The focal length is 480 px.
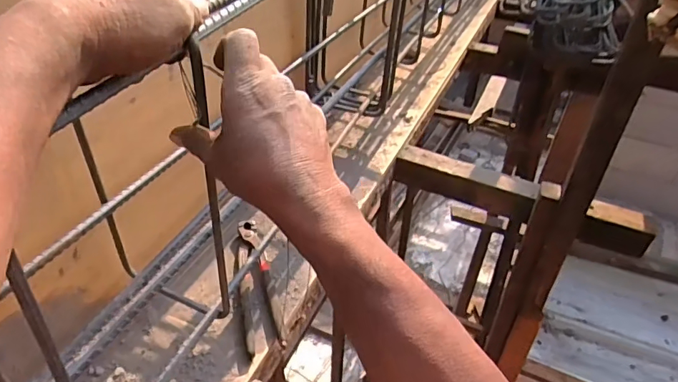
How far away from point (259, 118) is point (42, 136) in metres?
0.13

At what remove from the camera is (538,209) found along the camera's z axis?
0.80 metres

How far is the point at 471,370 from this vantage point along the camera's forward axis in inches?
12.04

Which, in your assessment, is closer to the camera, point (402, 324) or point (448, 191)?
point (402, 324)

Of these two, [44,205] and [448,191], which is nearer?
[44,205]

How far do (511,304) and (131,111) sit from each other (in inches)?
29.38

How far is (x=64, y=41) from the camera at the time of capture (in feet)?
0.74

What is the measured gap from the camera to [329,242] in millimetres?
312

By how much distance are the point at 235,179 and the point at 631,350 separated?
1.98m

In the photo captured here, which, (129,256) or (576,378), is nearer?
(129,256)

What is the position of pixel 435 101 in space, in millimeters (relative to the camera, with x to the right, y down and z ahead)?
(220, -204, 1095)

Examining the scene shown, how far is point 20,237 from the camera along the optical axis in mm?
453

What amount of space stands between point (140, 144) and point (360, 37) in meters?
0.67

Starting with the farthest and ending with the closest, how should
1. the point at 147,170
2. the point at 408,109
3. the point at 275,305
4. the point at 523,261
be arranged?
the point at 408,109 → the point at 523,261 → the point at 275,305 → the point at 147,170

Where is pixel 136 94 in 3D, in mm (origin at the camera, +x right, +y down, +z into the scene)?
(-227, -108, 537)

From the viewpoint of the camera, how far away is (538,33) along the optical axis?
112.6cm

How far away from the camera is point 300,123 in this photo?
13.02 inches

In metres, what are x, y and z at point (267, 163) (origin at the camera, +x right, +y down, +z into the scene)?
(-0.047, -0.018, 0.313)

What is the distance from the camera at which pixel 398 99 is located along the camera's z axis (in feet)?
3.52

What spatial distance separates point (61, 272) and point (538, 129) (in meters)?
1.22

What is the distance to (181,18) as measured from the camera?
0.28 metres

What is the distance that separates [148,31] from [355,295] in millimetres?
203

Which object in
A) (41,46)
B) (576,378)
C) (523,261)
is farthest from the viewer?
(576,378)
